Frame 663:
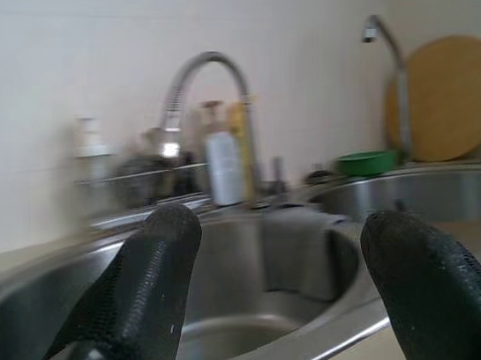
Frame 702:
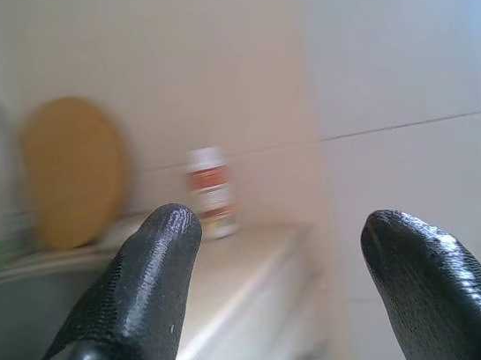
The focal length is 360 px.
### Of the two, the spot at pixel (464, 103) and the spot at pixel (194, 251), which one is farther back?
spot at pixel (464, 103)

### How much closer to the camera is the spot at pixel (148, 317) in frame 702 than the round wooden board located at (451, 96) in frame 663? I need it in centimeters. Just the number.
75.2

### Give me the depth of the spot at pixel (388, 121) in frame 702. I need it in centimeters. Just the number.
47.1

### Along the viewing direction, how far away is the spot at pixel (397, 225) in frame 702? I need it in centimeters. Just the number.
8.2

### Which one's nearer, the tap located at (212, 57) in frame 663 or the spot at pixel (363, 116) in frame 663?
tap located at (212, 57) in frame 663

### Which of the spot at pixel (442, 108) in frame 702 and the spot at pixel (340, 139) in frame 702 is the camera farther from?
spot at pixel (340, 139) in frame 702

